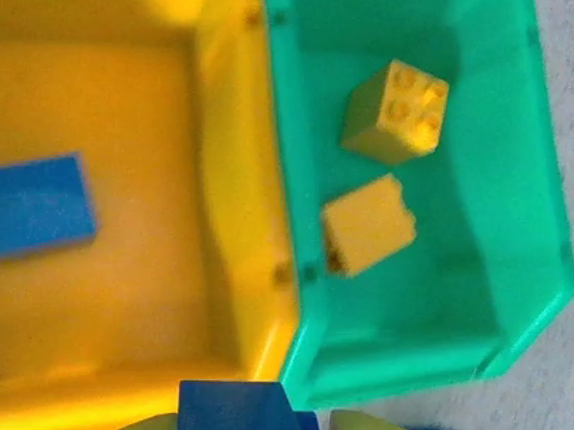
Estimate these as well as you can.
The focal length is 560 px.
The square yellow plastic brick at (395, 114) is roughly 45 mm across.
The vector from the small blue plastic brick at (31, 206) to the square yellow plastic brick at (395, 114) has a length of 156 mm.
